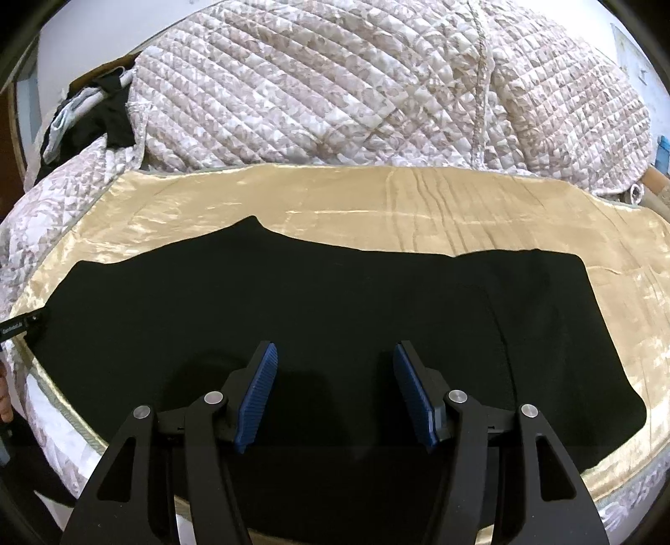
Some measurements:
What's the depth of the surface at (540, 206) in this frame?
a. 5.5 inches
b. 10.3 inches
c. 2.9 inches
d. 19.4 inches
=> b.
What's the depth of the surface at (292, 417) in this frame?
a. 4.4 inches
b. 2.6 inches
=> a.
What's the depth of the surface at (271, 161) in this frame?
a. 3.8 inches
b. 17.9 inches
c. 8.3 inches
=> b.
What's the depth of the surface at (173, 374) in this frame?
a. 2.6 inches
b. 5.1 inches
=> b.
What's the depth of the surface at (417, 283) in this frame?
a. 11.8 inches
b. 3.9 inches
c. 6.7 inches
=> c.
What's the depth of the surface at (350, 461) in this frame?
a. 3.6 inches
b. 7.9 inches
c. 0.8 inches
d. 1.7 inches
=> a.
